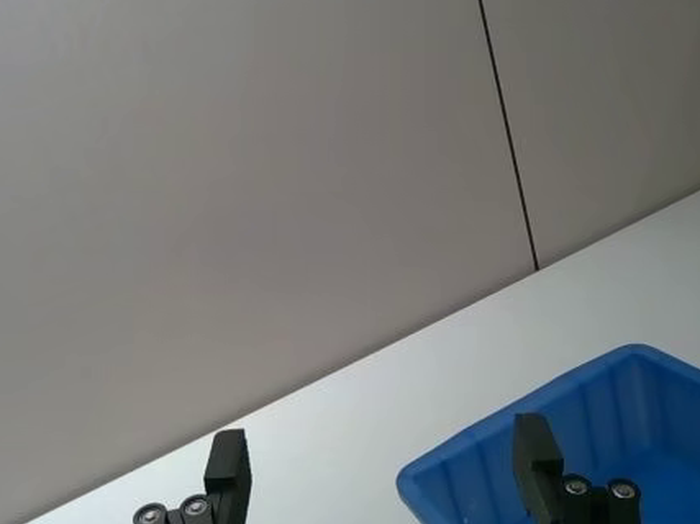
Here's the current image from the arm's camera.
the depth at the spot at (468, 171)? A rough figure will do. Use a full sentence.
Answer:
The spot at (468, 171) has a depth from the camera of 622mm.
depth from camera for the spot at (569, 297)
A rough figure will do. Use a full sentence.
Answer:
The spot at (569, 297) has a depth from the camera of 606mm.
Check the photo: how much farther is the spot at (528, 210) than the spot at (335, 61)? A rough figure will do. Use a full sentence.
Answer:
Relative to the camera, the spot at (528, 210) is deeper than the spot at (335, 61) by 118mm.
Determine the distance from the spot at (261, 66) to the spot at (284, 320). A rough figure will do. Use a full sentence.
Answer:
The segment joining the spot at (261, 66) and the spot at (284, 320) has a length of 220mm.
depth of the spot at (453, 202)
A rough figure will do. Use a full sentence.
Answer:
The range from the camera to the spot at (453, 202) is 623mm.
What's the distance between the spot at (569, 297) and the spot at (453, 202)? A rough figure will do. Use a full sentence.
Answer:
Taking depth into account, the spot at (569, 297) and the spot at (453, 202) are 140mm apart.
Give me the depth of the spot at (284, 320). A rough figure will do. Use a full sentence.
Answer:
Looking through the camera, the spot at (284, 320) is about 579mm away.
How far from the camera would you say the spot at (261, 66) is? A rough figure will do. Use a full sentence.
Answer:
The depth of the spot at (261, 66) is 520mm.
